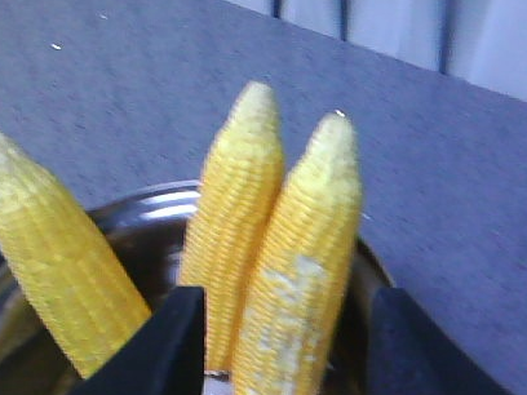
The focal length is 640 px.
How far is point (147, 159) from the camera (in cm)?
59.8
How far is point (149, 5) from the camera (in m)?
0.777
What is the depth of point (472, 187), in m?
0.547
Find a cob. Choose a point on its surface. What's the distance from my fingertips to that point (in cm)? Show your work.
Where the fingertips would meet: at (292, 335), depth ≈ 12.0 cm
Cob: at (69, 273), depth ≈ 32.5 cm
Forward = object depth − fingertip depth = 32.5 − 12.0 = 20.5 cm
Right of the fingertips ≈ -11.2 cm
Down from the fingertips ≈ 1.9 cm
Distance = √(forward² + right² + down²) = √(20.5² + (-11.2)² + 1.9²) = 23.4 cm
